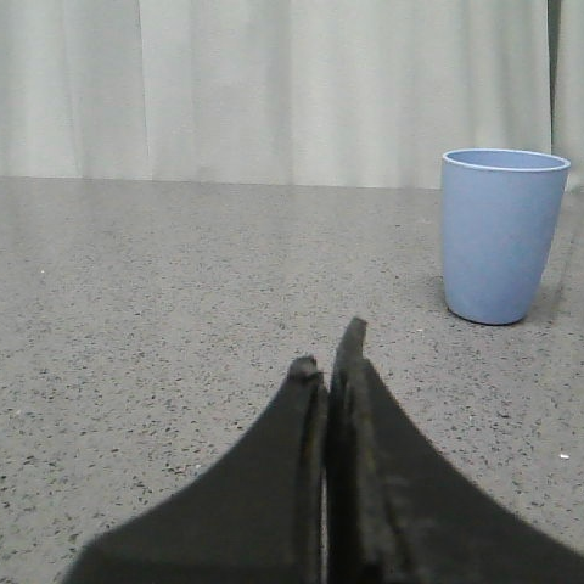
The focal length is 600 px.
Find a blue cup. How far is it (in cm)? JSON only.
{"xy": [501, 235], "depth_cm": 36.3}
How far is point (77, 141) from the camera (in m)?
0.760
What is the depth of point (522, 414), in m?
0.298
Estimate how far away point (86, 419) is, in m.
0.284
